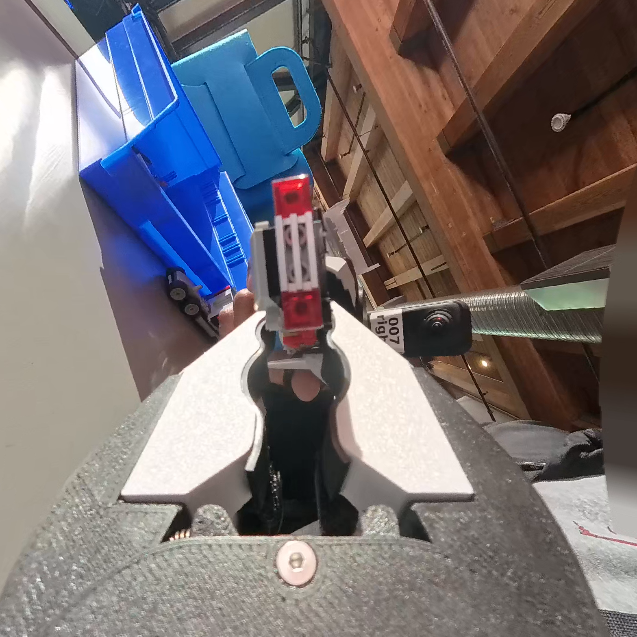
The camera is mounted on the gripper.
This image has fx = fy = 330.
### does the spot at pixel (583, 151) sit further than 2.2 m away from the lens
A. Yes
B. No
A

